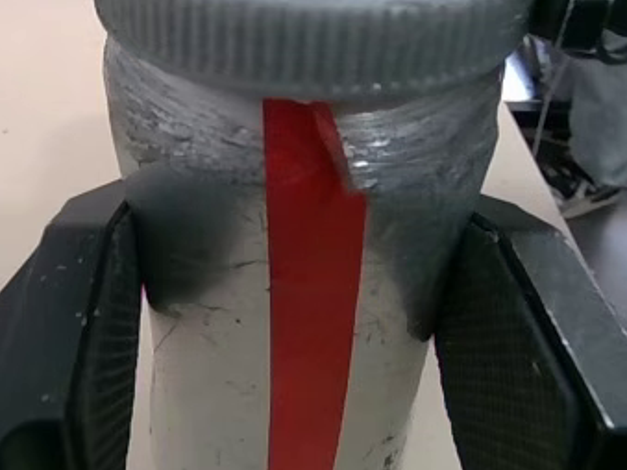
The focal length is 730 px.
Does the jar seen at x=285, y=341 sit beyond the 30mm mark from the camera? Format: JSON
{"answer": true}
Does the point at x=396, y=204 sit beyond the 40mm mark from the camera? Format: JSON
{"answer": true}
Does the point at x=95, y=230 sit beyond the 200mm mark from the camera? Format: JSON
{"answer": false}
